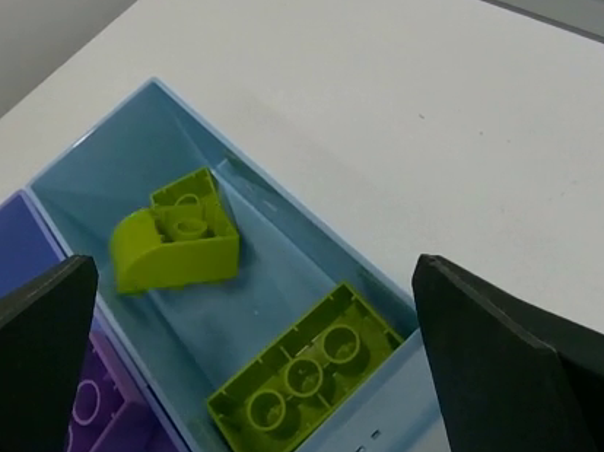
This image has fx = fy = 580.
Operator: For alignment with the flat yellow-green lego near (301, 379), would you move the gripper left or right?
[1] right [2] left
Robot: 1
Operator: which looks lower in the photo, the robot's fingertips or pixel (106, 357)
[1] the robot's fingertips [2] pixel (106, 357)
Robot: 2
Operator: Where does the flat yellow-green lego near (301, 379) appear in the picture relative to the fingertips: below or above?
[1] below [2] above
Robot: 1
